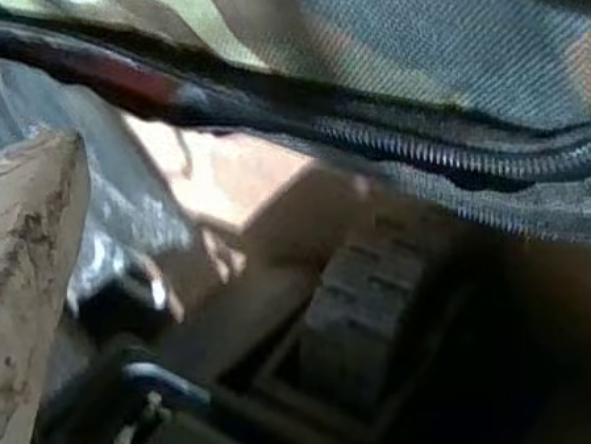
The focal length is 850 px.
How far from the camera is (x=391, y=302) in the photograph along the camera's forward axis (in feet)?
1.410

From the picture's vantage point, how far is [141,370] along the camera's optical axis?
0.461m

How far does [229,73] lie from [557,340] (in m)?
0.347

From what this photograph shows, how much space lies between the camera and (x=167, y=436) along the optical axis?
0.417 m

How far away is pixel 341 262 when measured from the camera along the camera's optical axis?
453 mm

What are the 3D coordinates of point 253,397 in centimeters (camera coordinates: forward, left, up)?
(43.7, 2.1, -8.9)

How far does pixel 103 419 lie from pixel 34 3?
25.7 centimetres

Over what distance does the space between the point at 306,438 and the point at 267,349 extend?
0.089 metres

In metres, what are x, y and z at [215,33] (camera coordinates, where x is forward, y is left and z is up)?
(0.206, 0.019, 0.045)

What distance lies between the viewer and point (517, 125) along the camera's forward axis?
0.168 metres

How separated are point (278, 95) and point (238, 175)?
436 mm

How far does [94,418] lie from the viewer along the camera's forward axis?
17.63 inches

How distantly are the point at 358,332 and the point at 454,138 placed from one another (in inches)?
10.37

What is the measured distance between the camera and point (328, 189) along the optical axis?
0.565 m

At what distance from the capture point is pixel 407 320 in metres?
0.429

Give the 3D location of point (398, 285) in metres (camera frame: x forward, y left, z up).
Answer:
(0.435, -0.053, -0.032)

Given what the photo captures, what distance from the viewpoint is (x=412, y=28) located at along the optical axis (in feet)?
0.545
